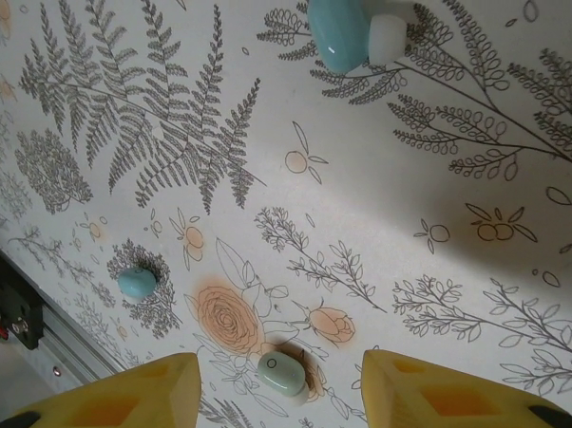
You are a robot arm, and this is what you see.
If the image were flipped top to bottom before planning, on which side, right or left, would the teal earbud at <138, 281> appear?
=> Left
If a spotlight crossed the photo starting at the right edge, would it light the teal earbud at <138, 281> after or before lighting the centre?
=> After
